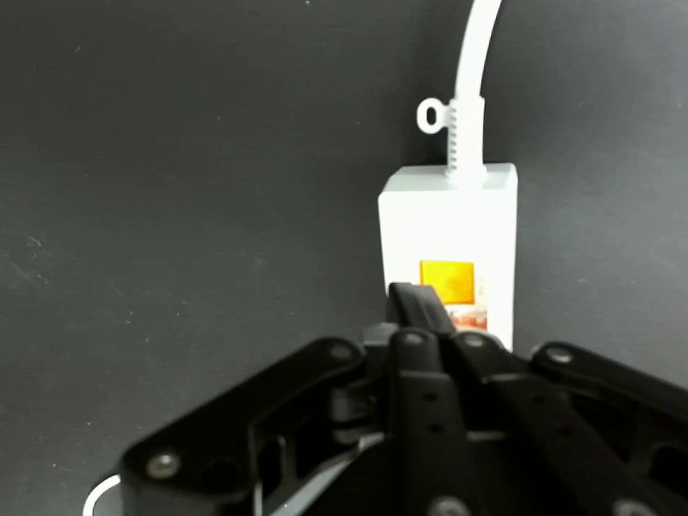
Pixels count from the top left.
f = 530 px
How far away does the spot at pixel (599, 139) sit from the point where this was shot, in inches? 8.2 in
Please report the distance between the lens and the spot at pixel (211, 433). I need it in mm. 92 mm
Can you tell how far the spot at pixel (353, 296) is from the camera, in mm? 274 mm
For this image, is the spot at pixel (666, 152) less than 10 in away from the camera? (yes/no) yes
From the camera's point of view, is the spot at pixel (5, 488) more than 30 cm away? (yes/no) yes
